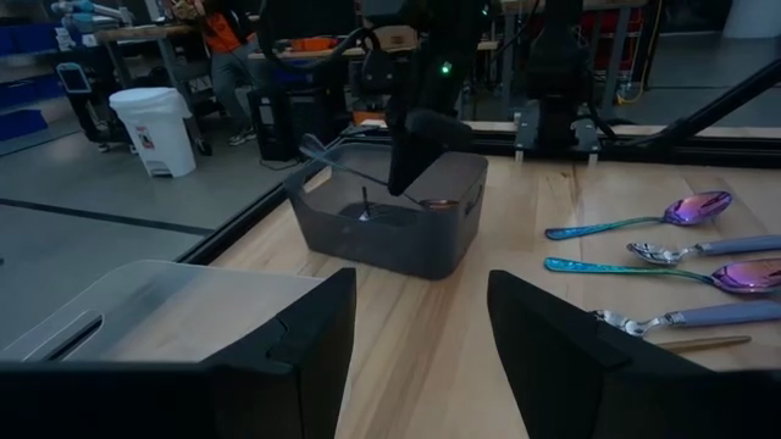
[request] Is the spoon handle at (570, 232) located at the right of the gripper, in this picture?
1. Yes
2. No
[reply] 1
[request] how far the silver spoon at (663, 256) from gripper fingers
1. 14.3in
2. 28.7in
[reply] 1
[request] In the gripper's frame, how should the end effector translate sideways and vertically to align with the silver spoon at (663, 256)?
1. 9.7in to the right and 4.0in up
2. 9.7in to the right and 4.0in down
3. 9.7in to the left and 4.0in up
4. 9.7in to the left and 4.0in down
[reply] 2
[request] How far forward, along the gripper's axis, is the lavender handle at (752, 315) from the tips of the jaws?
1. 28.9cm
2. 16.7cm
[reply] 2
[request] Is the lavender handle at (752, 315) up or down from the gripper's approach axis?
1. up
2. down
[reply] 2
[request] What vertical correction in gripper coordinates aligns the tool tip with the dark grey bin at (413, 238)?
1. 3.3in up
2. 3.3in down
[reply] 2
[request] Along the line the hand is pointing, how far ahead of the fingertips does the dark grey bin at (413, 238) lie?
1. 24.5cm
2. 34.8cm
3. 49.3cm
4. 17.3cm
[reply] 1
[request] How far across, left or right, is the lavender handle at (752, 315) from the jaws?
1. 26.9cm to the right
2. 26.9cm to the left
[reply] 1
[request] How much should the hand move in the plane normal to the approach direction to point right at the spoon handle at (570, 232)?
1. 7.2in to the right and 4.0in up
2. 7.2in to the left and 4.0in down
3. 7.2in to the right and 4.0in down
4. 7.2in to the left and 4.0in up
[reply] 3
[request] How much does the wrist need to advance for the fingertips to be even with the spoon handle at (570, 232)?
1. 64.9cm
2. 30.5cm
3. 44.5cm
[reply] 2
